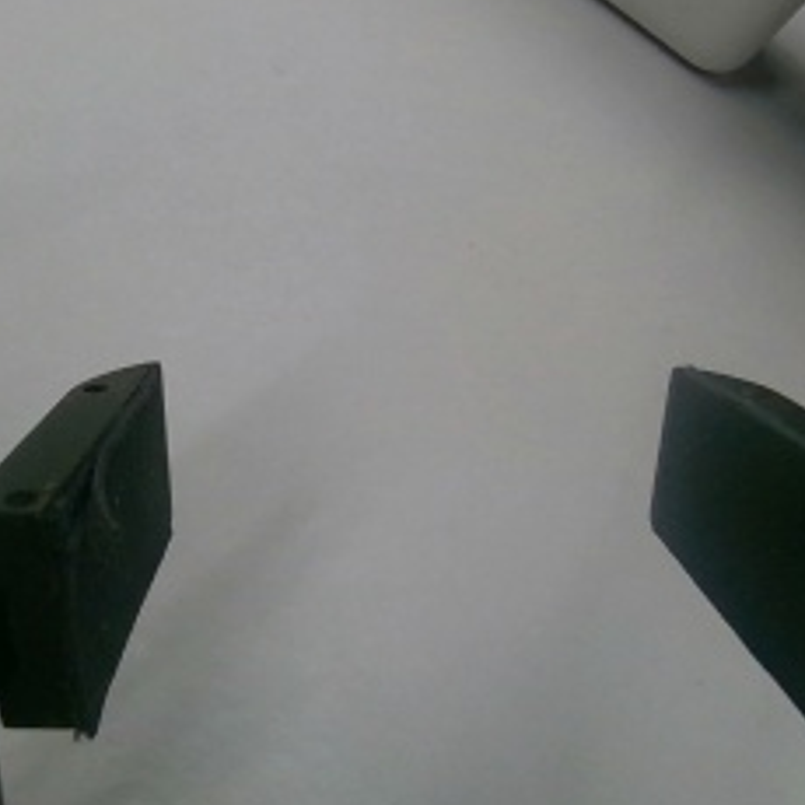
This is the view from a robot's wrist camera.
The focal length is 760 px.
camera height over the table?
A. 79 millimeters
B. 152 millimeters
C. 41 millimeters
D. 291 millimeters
B
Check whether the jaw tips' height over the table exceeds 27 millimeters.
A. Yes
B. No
A
